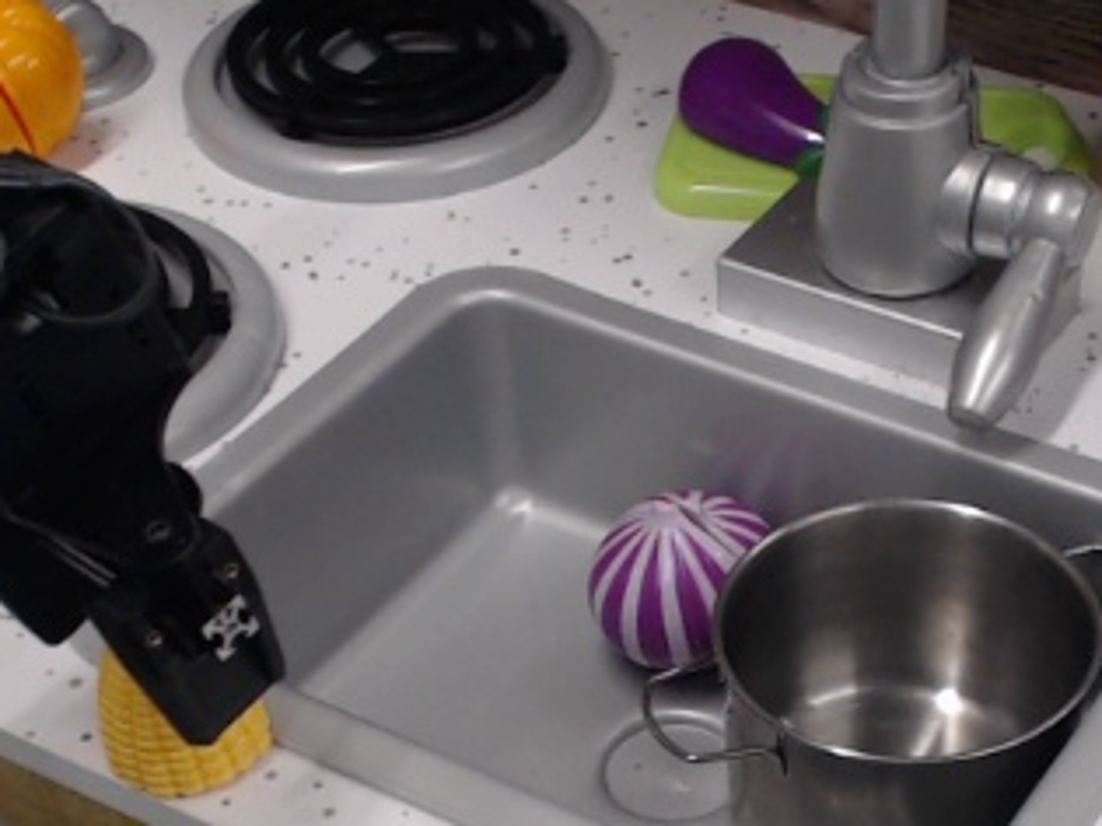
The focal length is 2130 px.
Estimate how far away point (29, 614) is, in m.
0.46
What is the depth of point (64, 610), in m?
0.47
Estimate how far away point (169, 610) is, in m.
0.41
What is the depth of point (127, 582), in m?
0.40
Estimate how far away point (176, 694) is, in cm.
42.0
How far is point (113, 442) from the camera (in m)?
0.41
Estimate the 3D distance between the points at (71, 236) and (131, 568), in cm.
6.1
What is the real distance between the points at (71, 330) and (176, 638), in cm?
6.1
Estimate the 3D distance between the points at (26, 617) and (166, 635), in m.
0.07
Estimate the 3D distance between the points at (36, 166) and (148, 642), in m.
0.09
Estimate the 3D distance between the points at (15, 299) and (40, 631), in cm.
10.7
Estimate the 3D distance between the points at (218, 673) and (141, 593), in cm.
3.8
